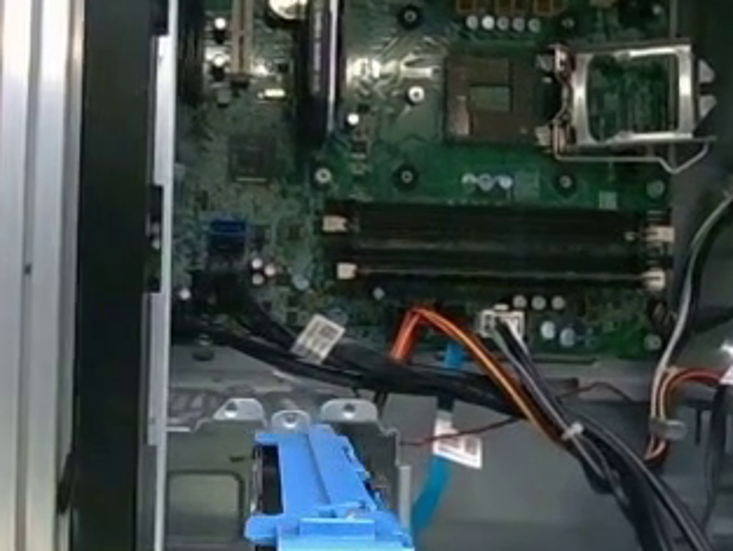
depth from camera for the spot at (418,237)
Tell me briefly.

42.8 cm.

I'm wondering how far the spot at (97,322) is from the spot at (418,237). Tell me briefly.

Around 19.7 cm.

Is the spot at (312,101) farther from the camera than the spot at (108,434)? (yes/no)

yes

